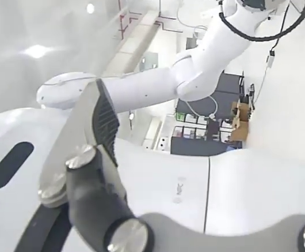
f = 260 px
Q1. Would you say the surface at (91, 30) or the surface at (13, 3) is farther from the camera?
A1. The surface at (91, 30).

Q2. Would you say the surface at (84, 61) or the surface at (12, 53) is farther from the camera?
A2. The surface at (84, 61).

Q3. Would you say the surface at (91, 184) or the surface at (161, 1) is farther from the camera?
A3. The surface at (161, 1).

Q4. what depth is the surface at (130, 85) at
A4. 0.58 m.

